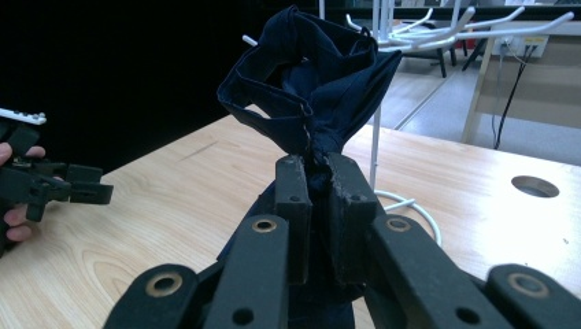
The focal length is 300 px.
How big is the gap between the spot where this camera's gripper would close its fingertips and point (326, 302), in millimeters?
42

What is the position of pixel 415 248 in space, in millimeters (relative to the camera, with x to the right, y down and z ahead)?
(27, 18, 63)

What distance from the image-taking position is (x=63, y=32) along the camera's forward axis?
0.924 m

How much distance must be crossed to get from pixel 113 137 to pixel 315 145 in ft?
3.995

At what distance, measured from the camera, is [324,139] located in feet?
0.394

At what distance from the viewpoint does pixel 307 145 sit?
11.5 cm

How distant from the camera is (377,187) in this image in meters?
0.403

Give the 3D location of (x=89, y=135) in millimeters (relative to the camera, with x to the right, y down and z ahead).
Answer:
(-715, -104, 1058)

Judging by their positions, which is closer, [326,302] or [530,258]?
[326,302]

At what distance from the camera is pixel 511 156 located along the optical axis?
447mm

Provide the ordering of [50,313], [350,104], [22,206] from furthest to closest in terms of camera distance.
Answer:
[22,206] > [50,313] > [350,104]

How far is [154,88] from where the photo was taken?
119.7 centimetres

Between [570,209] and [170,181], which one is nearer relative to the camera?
[570,209]

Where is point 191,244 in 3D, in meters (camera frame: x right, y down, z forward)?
(-0.110, 0.090, 0.332)

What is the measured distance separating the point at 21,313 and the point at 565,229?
54.7cm

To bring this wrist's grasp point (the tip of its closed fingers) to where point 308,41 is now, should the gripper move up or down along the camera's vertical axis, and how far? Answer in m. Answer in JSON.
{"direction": "up", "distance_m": 0.063}

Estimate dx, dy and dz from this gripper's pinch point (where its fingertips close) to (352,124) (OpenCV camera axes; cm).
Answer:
(1.8, -2.4, 1.7)

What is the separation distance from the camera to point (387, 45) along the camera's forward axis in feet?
0.708

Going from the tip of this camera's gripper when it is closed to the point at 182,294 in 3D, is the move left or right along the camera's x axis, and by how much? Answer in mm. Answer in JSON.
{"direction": "left", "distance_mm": 28}

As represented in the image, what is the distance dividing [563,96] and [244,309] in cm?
158.2

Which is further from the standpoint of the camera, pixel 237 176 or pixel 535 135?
pixel 535 135

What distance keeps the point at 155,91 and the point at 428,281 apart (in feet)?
4.334

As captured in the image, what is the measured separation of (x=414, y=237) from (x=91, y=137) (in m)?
1.250

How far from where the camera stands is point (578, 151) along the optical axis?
1621 millimetres

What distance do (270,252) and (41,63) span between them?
1.177 meters

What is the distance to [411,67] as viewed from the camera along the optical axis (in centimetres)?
329.6

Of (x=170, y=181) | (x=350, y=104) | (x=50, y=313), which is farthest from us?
(x=170, y=181)
